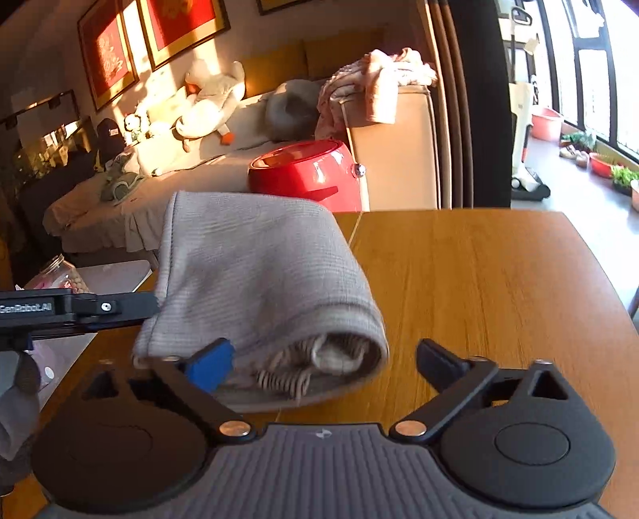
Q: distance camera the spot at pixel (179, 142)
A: 61.9 inches.
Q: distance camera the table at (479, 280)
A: 9.0 inches.
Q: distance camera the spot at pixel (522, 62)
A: 91.7 inches.
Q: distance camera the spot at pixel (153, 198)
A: 46.5 inches.
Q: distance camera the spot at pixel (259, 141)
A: 55.5 inches.
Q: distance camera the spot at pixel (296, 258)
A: 7.2 inches.
